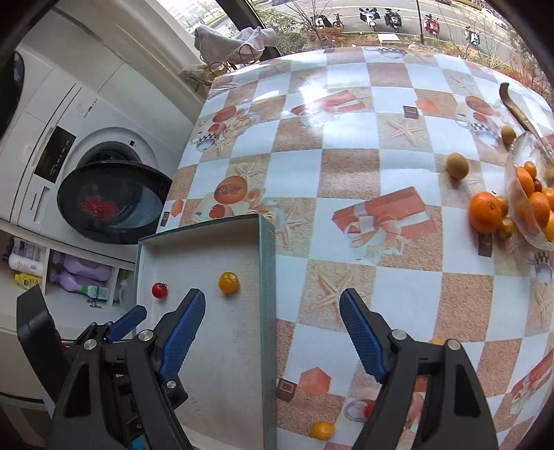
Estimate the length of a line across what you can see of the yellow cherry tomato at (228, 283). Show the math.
Real span ≈ 2.2 cm
Edges: (224, 272), (231, 292)
Span in the image = √((231 - 224)² + (292 - 272)²) = 21 px
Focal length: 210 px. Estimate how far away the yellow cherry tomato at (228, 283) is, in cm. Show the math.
Depth = focal length · real span / span in the image = 210 · 2.2 / 21 = 22.0 cm
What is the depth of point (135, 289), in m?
0.26
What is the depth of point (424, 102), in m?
0.18
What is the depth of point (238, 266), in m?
0.23
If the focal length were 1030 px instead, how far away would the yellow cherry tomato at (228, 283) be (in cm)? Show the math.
Depth = focal length · real span / span in the image = 1030 · 2.2 / 21 = 107.9 cm
